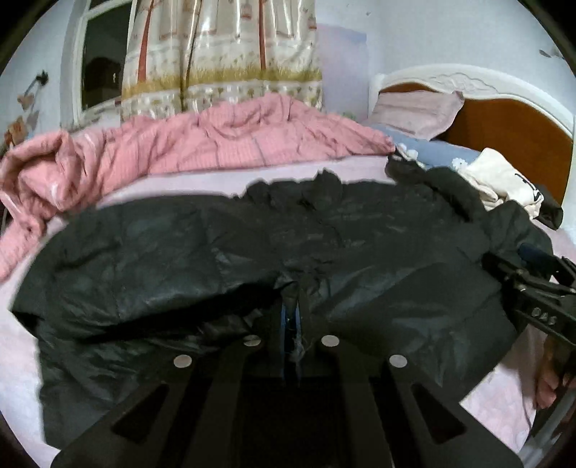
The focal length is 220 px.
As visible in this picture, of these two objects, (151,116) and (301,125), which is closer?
(301,125)

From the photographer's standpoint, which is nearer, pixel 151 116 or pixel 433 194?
pixel 433 194

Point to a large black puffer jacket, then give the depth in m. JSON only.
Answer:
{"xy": [324, 230], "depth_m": 0.245}

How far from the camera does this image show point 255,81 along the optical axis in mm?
970

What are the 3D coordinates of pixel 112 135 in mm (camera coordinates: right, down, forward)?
(-671, -402, 580)

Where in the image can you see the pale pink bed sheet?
[18, 345]

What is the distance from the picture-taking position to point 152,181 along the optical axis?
1.653ft

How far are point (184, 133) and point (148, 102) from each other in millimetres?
606

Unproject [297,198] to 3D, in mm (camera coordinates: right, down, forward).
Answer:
(15, -62, 323)

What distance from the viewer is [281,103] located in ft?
2.454

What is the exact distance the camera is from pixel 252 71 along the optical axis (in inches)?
36.43

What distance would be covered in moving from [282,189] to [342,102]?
4.272ft

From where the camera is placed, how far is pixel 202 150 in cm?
53.9

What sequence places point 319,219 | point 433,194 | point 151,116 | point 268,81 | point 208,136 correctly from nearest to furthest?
point 319,219
point 433,194
point 208,136
point 151,116
point 268,81

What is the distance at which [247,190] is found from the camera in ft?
1.132

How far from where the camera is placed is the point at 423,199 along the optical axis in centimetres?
30.2

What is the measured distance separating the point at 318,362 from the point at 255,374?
0.023 metres

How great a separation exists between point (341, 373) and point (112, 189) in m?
0.653

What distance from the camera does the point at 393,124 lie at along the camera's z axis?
0.808 metres
